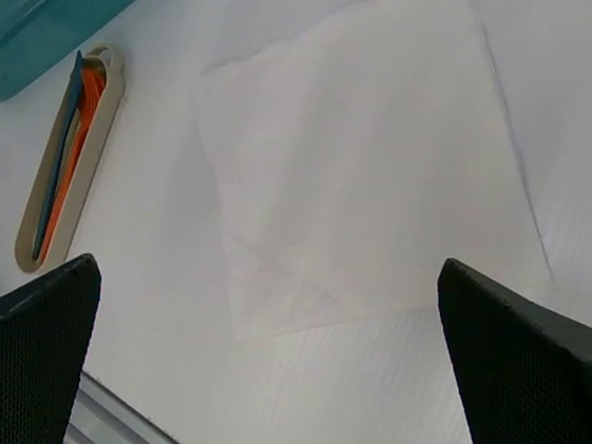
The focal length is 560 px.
Query: Estimate the straight-line distance from the gripper tips to the slim beige holder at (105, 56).
Result: ~38.0cm.
